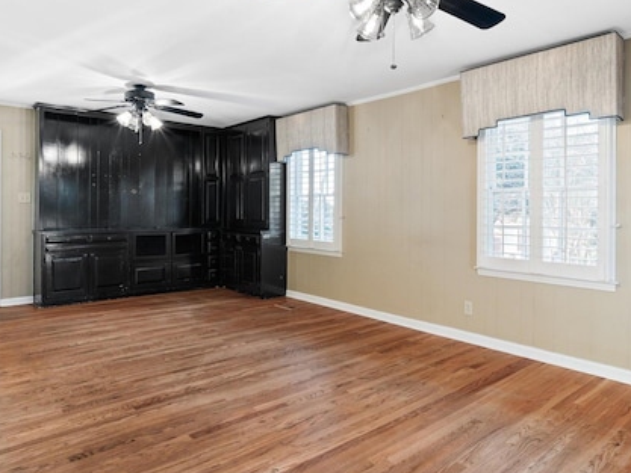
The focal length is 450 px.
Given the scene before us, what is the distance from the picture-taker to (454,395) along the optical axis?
10.4 ft

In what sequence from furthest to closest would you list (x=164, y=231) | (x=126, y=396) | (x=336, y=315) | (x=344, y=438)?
(x=164, y=231) > (x=336, y=315) > (x=126, y=396) > (x=344, y=438)

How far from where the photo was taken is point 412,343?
432 centimetres

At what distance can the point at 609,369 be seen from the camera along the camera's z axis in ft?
11.5

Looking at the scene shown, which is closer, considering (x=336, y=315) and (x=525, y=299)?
(x=525, y=299)

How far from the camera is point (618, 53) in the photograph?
3.20 metres

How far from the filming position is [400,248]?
500 cm

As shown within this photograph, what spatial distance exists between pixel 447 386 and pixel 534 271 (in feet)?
4.30

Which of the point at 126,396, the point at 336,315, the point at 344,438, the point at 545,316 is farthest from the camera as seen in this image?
the point at 336,315

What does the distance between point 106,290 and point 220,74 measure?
354cm

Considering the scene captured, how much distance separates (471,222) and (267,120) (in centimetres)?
338

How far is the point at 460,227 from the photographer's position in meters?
4.40

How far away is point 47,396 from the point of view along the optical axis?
3.04 m

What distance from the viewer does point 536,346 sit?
154 inches

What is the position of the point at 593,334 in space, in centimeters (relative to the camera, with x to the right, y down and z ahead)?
(214, 75, 357)

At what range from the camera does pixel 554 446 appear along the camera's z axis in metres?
2.52

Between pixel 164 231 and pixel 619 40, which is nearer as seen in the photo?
pixel 619 40

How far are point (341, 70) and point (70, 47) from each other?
2.33 meters

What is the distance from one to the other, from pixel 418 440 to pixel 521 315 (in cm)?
193

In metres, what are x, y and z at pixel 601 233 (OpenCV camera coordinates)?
(2.15, -0.03, 3.44)

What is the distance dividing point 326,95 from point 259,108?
109cm

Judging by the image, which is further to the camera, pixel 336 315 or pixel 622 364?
pixel 336 315

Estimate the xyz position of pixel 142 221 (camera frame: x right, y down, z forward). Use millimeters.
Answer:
(-2546, -235, 6627)
